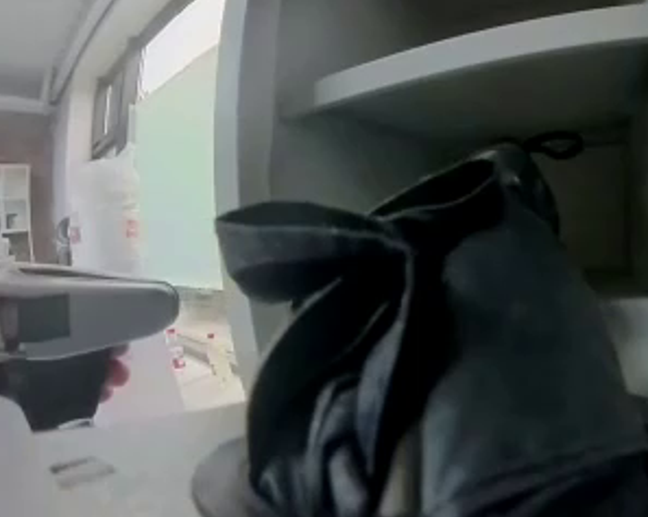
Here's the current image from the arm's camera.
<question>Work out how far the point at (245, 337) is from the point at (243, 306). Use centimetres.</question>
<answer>2.0</answer>
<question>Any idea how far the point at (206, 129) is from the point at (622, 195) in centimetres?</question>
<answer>183.3</answer>
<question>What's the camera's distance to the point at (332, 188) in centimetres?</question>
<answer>29.9</answer>
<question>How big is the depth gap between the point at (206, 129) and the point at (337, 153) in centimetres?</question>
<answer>142.5</answer>
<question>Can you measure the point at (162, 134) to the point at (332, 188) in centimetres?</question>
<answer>220.6</answer>
